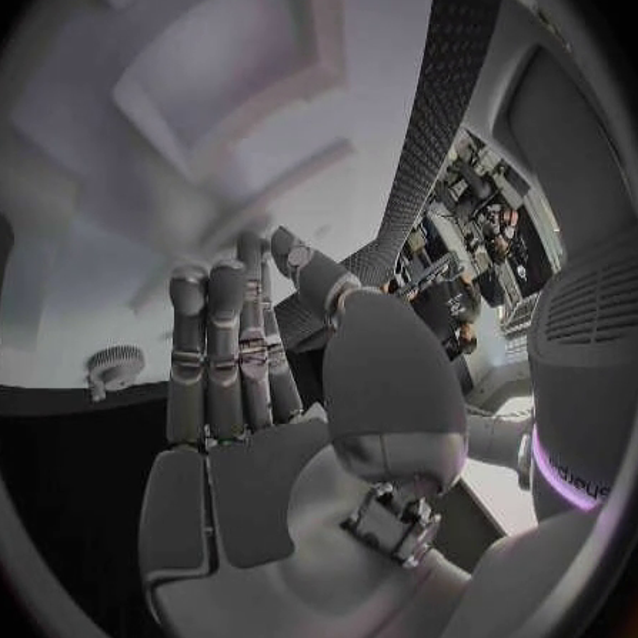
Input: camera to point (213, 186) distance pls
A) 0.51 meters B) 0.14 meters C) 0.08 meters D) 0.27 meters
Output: C
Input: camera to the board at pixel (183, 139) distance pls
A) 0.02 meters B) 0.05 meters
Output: B
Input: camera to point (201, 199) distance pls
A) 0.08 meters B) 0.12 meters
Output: A
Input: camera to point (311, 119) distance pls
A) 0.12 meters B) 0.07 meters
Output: B
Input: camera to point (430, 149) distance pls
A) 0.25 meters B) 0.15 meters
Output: B
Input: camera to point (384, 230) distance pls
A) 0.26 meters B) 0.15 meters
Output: A
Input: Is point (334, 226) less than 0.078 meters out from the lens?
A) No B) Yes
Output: A
